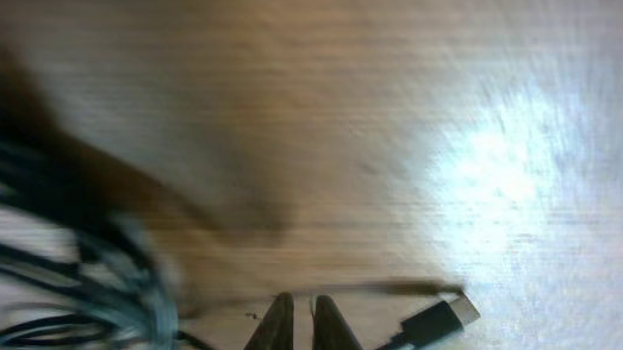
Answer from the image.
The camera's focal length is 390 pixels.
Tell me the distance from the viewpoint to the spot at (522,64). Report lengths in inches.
3.0 inches
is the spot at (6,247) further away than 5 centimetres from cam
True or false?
true
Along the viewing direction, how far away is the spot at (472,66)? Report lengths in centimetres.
7.6 centimetres
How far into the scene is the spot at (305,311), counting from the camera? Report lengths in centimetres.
12.9 centimetres
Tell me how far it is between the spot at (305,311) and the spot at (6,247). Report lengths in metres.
0.091 metres
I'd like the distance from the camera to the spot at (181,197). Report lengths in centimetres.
9.8 centimetres
